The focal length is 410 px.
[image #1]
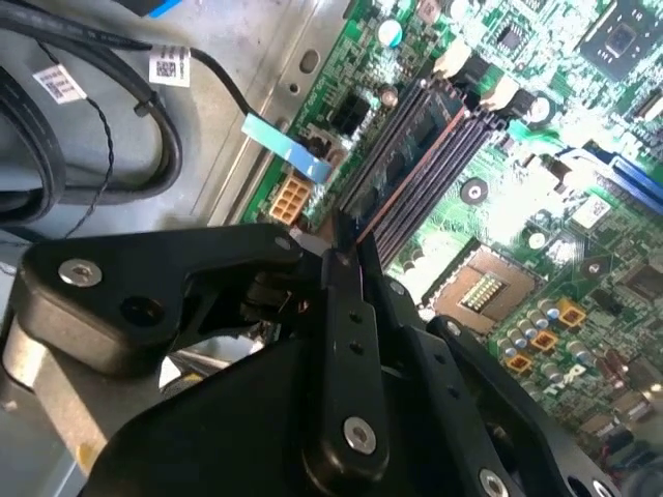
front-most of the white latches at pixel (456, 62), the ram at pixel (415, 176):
the white latches
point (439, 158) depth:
6.3 inches
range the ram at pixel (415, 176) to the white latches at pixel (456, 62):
1.8 inches
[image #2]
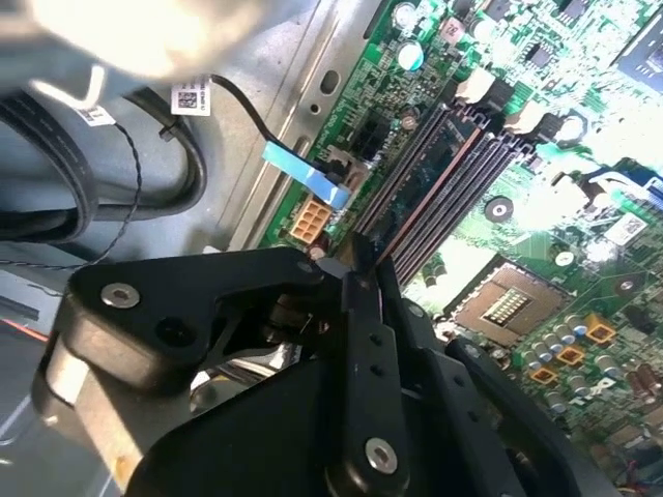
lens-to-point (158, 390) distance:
2.6 inches
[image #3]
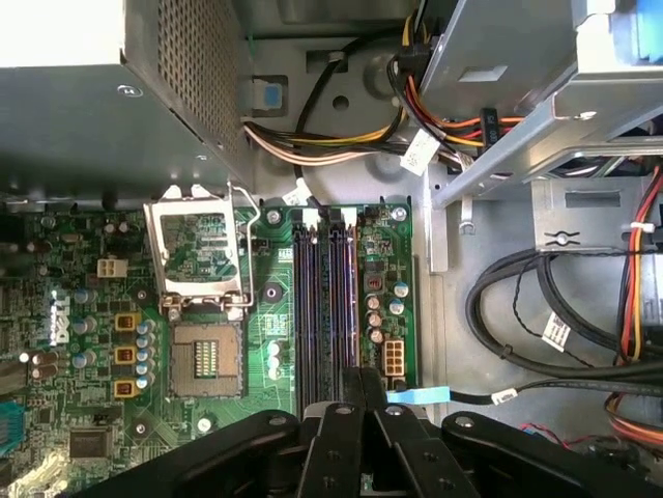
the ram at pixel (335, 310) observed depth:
8.9 inches
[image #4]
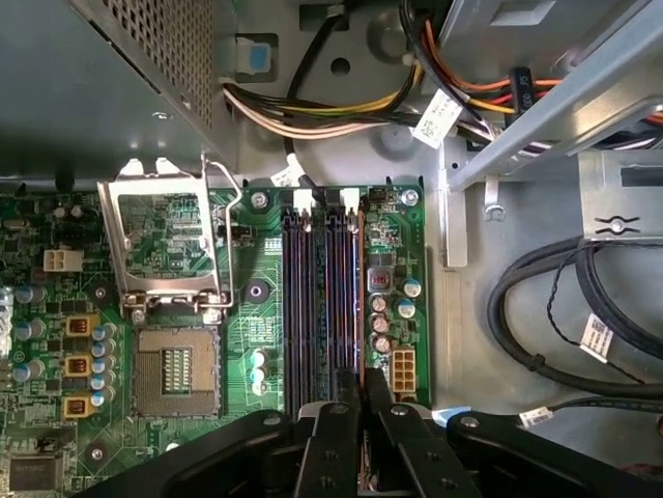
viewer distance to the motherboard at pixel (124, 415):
7.5 inches
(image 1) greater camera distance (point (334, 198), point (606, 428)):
point (606, 428)
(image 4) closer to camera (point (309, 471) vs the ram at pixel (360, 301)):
point (309, 471)
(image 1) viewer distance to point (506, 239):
7.3 inches
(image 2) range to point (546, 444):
3.3 inches
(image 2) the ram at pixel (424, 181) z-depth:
5.5 inches
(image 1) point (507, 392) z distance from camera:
3.8 inches
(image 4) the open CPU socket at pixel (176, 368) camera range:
7.5 inches
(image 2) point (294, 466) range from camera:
2.4 inches
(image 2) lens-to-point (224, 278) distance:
3.5 inches
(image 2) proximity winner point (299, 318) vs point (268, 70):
point (299, 318)
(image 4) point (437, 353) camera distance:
7.9 inches
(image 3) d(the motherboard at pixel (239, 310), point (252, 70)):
5.7 inches
